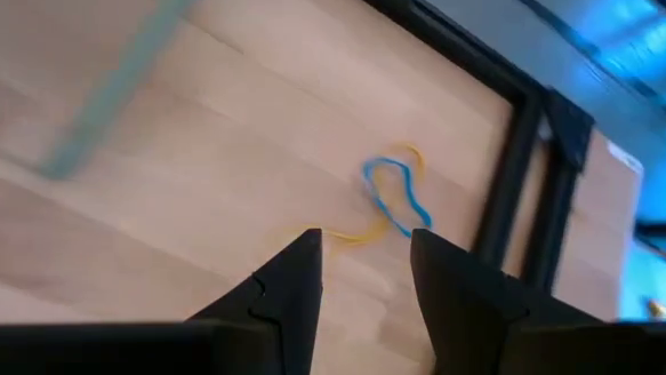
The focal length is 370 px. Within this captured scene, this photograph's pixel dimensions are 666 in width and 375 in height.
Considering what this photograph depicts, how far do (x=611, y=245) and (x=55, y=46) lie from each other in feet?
1.543

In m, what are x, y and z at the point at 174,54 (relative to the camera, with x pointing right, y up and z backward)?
(-0.105, 0.088, -0.245)

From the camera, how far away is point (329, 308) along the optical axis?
0.255 m

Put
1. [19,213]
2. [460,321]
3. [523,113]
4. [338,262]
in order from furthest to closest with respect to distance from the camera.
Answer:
1. [523,113]
2. [338,262]
3. [19,213]
4. [460,321]

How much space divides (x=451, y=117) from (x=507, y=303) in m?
0.274

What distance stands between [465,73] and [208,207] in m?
0.246

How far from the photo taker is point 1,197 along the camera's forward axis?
0.203 meters

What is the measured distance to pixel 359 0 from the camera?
0.994ft

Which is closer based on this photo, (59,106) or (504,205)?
(59,106)

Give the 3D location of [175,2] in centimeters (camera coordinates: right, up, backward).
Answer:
(-10.7, 12.6, -25.1)

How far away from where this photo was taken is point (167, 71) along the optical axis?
0.242m

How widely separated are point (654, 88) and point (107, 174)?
87.12 inches

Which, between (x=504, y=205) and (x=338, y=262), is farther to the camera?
(x=504, y=205)

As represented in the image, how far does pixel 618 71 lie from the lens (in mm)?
1603

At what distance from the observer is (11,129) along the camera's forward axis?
0.685 feet

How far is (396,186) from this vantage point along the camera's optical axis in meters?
0.288

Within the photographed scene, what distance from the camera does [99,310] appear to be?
0.210 m
